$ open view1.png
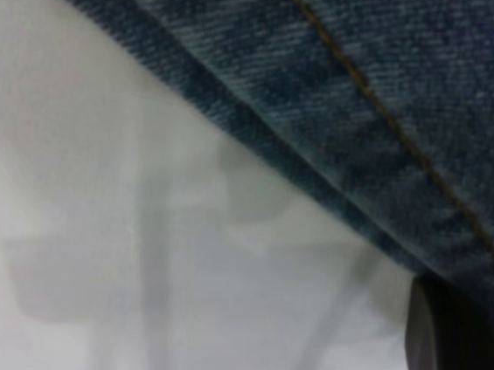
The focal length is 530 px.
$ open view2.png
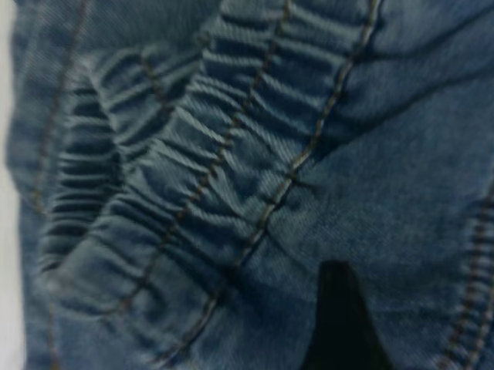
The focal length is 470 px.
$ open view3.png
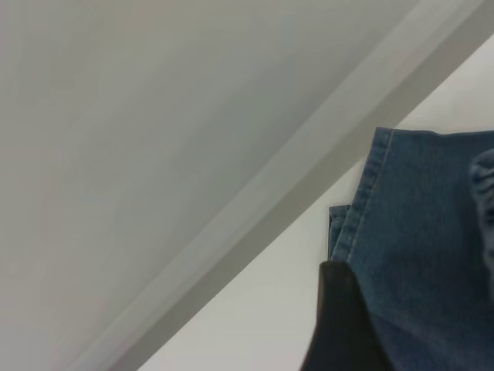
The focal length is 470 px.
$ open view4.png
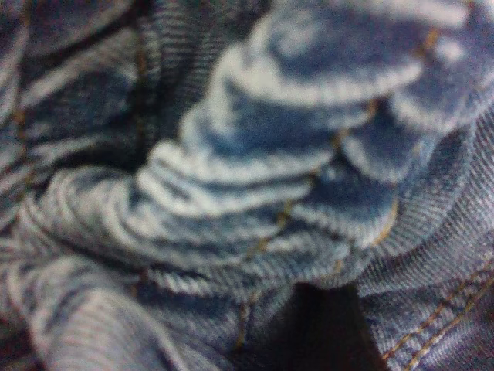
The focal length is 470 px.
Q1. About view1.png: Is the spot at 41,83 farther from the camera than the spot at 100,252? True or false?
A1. False

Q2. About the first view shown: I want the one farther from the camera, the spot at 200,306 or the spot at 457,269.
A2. The spot at 200,306

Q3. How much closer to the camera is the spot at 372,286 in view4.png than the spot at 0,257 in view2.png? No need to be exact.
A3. 6 in

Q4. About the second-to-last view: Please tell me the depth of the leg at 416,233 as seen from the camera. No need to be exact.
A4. 19 in

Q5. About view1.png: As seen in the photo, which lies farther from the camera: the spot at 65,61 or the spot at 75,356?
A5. The spot at 75,356

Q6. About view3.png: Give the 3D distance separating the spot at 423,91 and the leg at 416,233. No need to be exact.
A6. 7 in

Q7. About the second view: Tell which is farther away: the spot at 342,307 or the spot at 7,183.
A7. The spot at 7,183

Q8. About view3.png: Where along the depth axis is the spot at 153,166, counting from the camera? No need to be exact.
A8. 22 in

